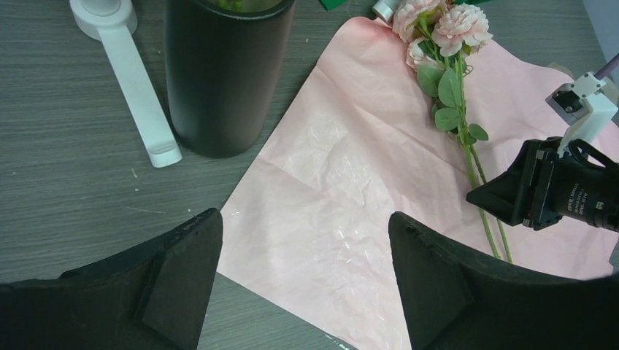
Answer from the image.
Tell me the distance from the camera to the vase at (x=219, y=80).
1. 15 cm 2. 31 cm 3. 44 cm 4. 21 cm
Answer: 4.
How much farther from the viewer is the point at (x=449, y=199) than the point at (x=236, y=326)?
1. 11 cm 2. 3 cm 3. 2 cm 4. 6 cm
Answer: 1.
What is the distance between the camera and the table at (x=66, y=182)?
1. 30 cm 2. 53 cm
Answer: 1.
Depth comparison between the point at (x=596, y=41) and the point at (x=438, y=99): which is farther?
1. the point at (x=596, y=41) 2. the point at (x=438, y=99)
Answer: 1.
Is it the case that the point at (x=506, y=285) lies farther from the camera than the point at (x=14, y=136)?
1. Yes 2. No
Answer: 2.
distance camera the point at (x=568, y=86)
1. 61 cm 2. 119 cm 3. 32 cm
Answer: 3.
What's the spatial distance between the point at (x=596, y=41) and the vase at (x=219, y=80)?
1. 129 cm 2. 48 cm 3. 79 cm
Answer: 3.
